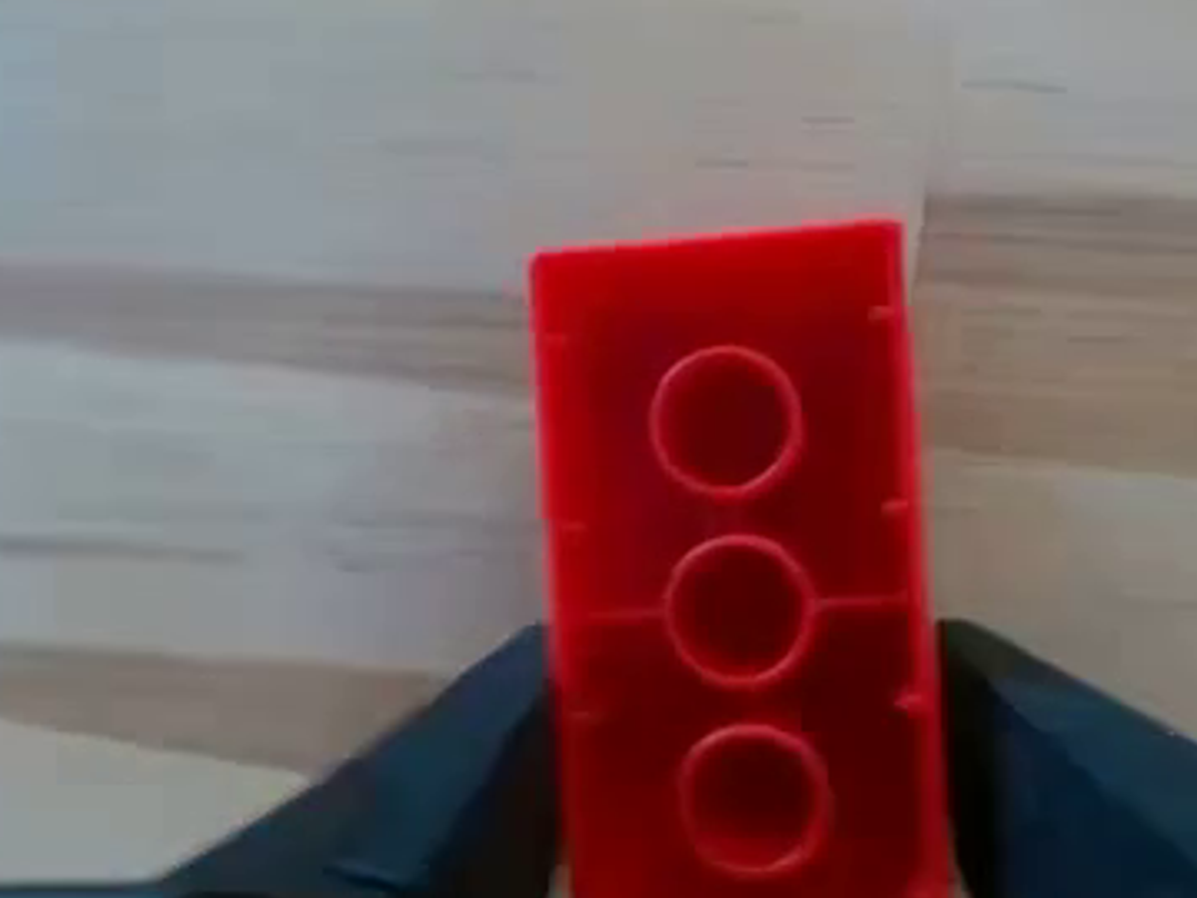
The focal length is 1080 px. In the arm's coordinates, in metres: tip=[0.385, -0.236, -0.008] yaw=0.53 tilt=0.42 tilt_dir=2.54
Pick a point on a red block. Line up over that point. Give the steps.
Red block: pixel (739, 600)
Where the gripper would land: (766, 667)
Error right in the picture ≈ 0.000 m
Error up in the picture ≈ 0.008 m
Picture right, in the arm's axes = (cos(yaw), sin(yaw)) = (cos(0.53), sin(0.53)) = (0.863, 0.506)
Picture up, in the arm's axes = (-sin(yaw), cos(yaw)) = (-0.506, 0.863)
Move = error right × picture right + error up × picture up = 0.000 × (0.863, 0.506) + 0.008 × (-0.506, 0.863) = (-0.004, 0.007) m
New position = tip + move = (0.385, -0.236) + (-0.004, 0.007) = (0.381, -0.229) m
Distance to move = √((-0.004)² + 0.007²) = 0.008 m
Lined up before moving (within 0.02 m)? 0.008 < 0.02, so yes
